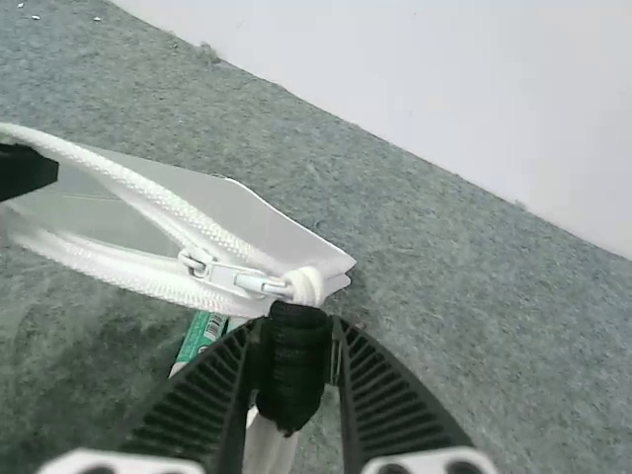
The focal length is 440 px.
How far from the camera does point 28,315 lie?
28.4cm

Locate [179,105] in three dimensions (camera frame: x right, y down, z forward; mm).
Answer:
(-154, -141, 476)

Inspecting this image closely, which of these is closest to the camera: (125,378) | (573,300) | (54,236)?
(54,236)

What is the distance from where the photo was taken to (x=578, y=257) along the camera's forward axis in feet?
1.475

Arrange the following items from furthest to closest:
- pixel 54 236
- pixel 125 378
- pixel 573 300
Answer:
pixel 573 300
pixel 125 378
pixel 54 236

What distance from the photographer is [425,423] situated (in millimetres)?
88

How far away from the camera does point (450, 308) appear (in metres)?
0.371

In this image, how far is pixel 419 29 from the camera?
0.439 meters

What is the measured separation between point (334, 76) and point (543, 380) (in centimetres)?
37.3

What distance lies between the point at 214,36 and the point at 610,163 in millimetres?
465

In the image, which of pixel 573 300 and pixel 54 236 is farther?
pixel 573 300

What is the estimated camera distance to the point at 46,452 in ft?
0.773

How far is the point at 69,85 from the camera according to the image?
1.479 feet

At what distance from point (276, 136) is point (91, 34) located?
0.265 metres

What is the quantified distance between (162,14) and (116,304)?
1.398 ft

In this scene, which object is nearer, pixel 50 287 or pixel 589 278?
pixel 50 287

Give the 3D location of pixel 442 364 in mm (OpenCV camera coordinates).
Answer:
(90, 96, 337)

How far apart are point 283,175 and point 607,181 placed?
325 mm

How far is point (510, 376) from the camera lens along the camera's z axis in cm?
34.1

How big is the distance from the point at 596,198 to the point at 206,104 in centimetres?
42.4

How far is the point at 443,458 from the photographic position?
0.078 m

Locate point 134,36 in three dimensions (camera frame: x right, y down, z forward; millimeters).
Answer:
(-234, -249, 553)

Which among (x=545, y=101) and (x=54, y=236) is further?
(x=545, y=101)
